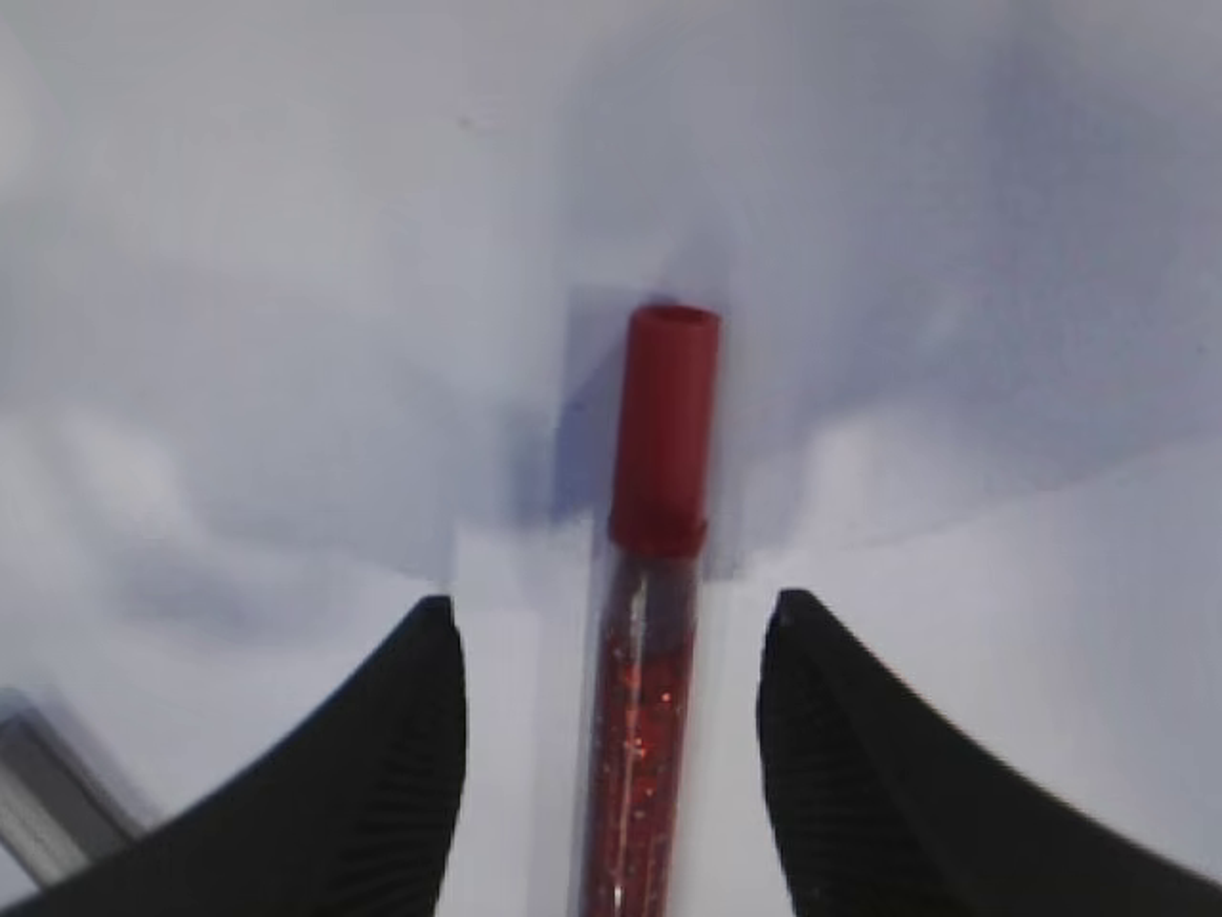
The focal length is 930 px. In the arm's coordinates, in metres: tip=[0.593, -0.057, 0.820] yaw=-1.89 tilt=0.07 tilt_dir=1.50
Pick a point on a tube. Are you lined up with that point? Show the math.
Tube: pixel (642, 744)
Where the gripper would land: (610, 556)
Error right in the picture ≈ 0.005 m
Error up in the picture ≈ -0.028 m
Picture right, in the arm's axes = (cos(yaw), sin(yaw)) = (cos(-1.89), sin(-1.89)) = (-0.314, -0.949)
Picture up, in the arm's axes = (-sin(yaw), cos(yaw)) = (0.949, -0.314)
Move = error right · picture right + error up · picture up = 0.005 · (-0.314, -0.949) + (-0.028) · (0.949, -0.314) = (-0.028, 0.004) m
New position = tip + move = (0.593, -0.057) + (-0.028, 0.004) = (0.565, -0.053) m
Distance to move = √((-0.028)² + 0.004²) = 0.028 m
Lined up (within 0.02 m)? 0.028 ≥ 0.02, so no
